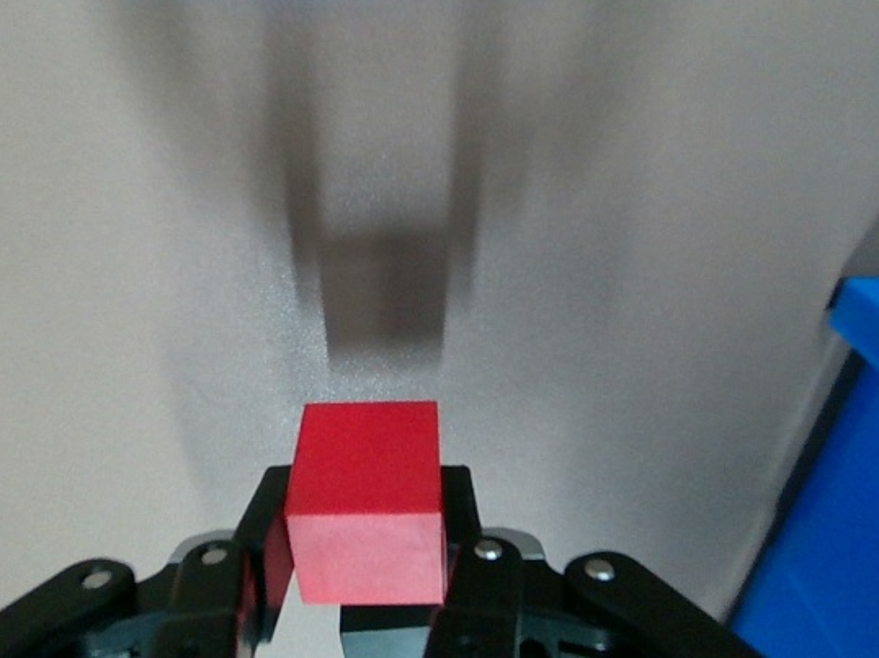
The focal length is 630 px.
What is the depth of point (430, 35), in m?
0.153
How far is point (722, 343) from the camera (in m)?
0.203
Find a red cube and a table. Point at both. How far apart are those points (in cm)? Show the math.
Red cube: pixel (366, 498), depth ≈ 14.1 cm
Table: pixel (79, 201), depth ≈ 17.0 cm
Difference in the image plane ≈ 10.6 cm
Depth difference = 17.0 − 14.1 = 2.9 cm
Total distance = √(difference in the image plane² + depth difference²) = √(10.6² + 2.9²) = 11.0 cm
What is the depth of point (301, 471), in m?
0.148
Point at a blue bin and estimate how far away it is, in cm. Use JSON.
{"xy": [865, 511], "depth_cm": 19.7}
